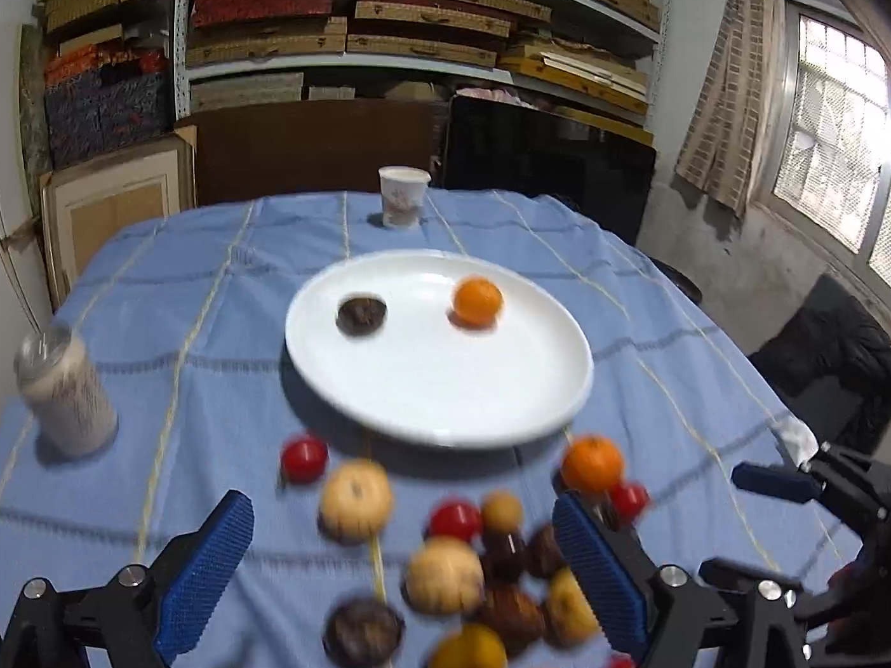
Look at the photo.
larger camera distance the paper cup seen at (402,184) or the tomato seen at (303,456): paper cup
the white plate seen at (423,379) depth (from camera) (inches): 12.1
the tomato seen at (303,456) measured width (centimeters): 2.9
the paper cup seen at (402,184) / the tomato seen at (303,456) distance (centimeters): 41.0
